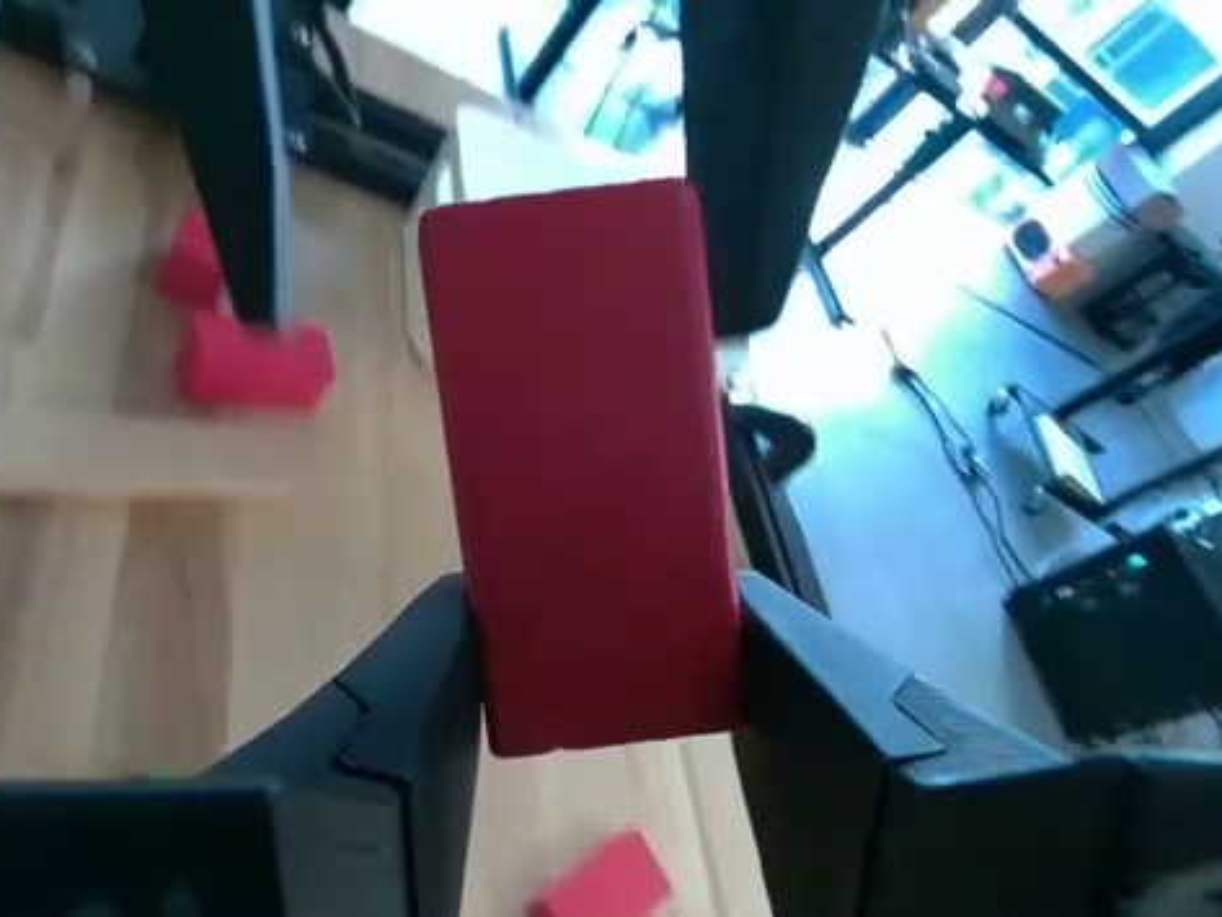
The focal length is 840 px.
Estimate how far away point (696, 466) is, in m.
0.088
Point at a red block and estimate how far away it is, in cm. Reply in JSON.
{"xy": [561, 272], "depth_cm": 8.6}
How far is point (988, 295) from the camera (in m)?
4.355
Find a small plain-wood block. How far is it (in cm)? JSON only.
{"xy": [27, 453], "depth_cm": 31.3}
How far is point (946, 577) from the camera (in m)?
2.600
